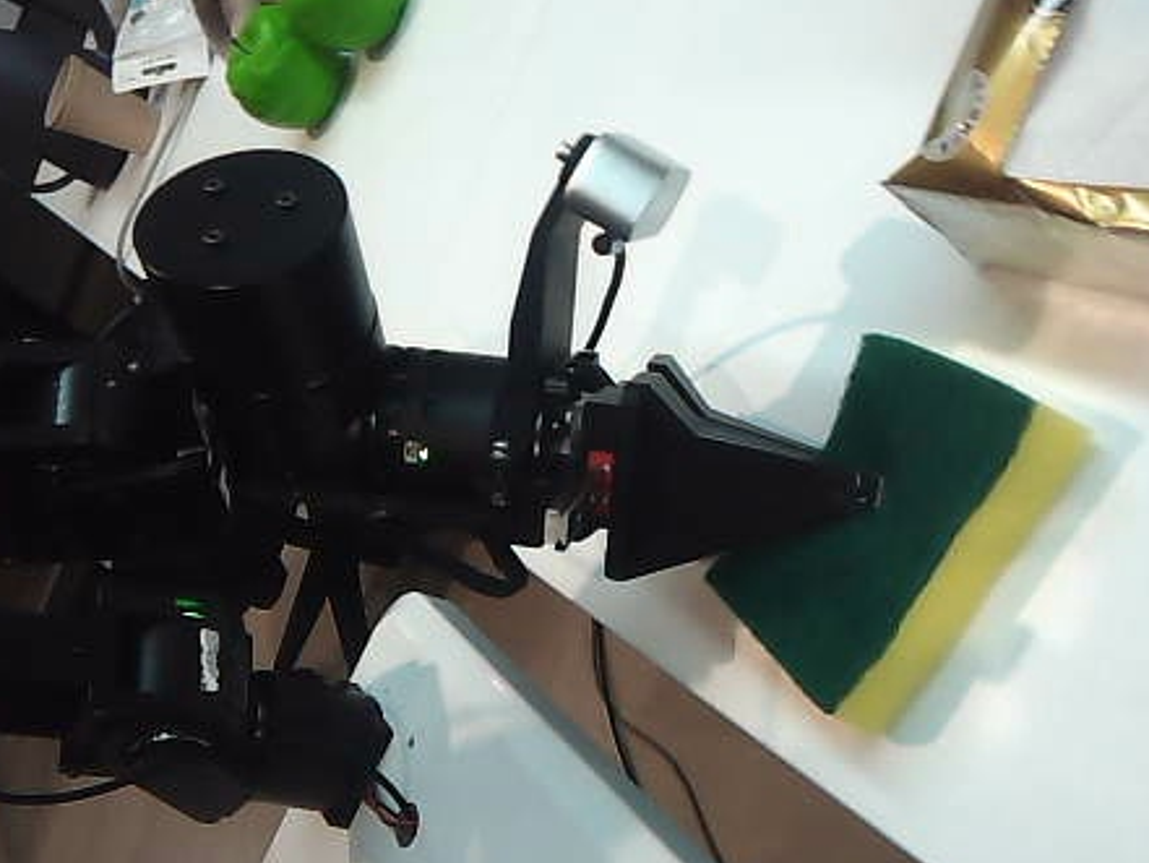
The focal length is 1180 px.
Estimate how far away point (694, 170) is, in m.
0.50
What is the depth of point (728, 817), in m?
1.46
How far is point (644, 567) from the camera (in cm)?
36.1
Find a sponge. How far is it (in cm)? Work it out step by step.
Pixel: (939, 538)
Edge pixels: (791, 675), (990, 375)
Apparent size = √((990 − 791)² + (675 − 375)²) = 360 px
True size ≈ 10.2 cm
Depth = focal length × true size ÷ apparent size = 1180 × 10.2 ÷ 360 = 33.4 cm
